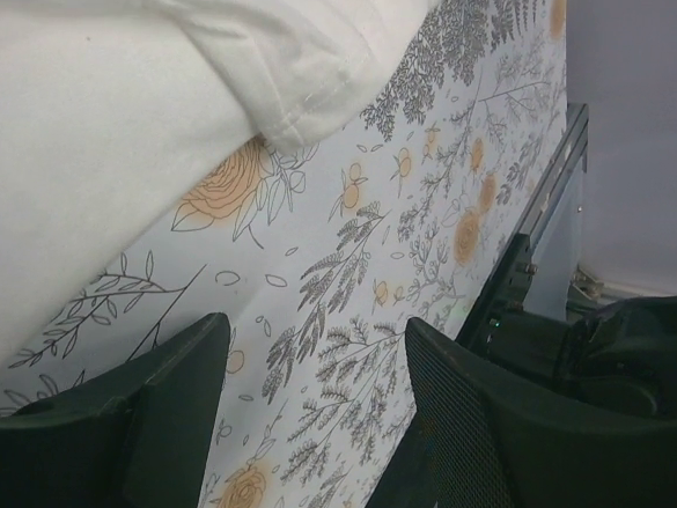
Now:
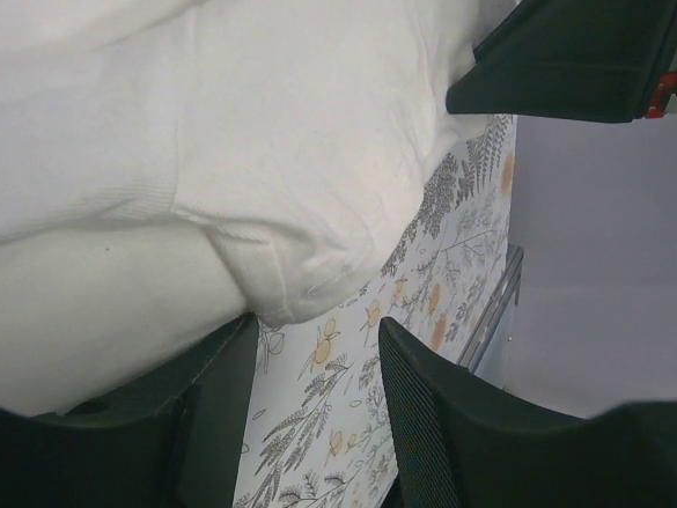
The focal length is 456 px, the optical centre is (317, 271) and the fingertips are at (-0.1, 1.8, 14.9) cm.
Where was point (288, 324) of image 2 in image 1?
[304, 158]
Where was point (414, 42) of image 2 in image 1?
out of view
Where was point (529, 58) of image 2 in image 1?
out of view
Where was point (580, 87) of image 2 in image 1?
out of view
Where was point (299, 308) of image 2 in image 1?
[302, 124]
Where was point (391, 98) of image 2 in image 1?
out of view
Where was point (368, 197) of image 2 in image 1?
[359, 3]
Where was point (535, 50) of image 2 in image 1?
out of view
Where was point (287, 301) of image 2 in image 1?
[286, 112]
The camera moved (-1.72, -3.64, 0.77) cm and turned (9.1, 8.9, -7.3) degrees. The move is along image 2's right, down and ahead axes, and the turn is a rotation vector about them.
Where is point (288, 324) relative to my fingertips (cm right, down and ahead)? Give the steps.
Match in image 1: (304, 158)
Lens distortion: small
With the camera's turn undone = (304, 158) rotated by (-9.1, -8.9, 7.3) degrees = (243, 226)
Shift in y = 226 - 324 = -98 px
Pixels from centre = 226 - 271 = -45 px
Depth = (focal length * move down - pixels from centre * move ahead) / shift = (456 * (-3.64) - (-45) * 0.77) / (-98) = (-1659.84 - (-34.65)) / (-98) = -1625.19 / (-98) = 16.6 cm
Right of the camera = (x - centre x) * depth / focal length = (288 - 317) * 16.6 / 456 = -1.1 cm
Down from the camera = (y - centre y) * depth / focal length = (324 - 271) * 16.6 / 456 = 1.9 cm
From the fingertips = (right, down, depth) - fingertips = (-1.1, 1.9, 16.6) - (-0.1, 1.8, 14.9) = (-1.0, 0.1, 1.7) cm
Between the fingers? maybe
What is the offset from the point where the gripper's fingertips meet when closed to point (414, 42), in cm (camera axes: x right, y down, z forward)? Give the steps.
Match in image 1: out of view, so can't triangulate
Depth ~ 18.0 cm
Right of the camera ~ 3.9 cm
Down from the camera ~ -9.2 cm
From the fingertips = (right, down, depth) - fingertips = (3.9, -9.2, 18.0) - (-0.1, 1.8, 14.9) = (4.0, -11.0, 3.1) cm
Between the fingers? no
